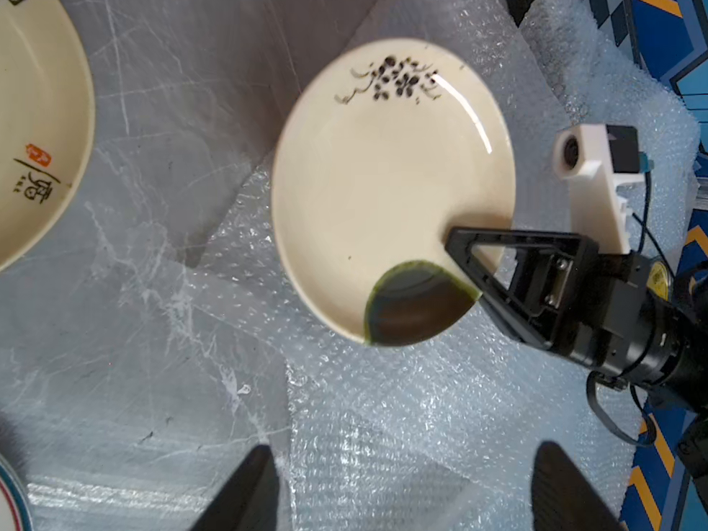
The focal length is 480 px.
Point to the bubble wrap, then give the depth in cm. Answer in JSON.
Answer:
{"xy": [390, 446], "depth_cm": 40.7}

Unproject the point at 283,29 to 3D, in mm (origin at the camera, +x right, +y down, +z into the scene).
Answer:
(-42, -134, 282)

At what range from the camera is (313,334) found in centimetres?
34.0

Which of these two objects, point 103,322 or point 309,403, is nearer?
point 103,322

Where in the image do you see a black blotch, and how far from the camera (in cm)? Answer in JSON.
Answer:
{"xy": [416, 308], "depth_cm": 28.1}

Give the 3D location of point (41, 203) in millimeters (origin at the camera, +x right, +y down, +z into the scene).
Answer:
(-133, -27, 224)

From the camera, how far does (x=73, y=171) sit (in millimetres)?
224

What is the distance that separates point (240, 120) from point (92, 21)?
8.1 centimetres

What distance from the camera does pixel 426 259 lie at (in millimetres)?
282

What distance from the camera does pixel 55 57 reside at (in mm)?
215

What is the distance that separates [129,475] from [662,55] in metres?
0.72

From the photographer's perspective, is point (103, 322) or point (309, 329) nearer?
point (103, 322)

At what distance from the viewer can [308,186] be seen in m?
0.25

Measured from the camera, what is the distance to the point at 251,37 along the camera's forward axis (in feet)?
0.89

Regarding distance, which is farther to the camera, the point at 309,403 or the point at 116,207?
the point at 309,403

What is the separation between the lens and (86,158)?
22.5 centimetres

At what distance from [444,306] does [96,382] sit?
0.18 metres

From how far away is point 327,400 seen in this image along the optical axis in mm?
358

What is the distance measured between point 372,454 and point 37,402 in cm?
22.9
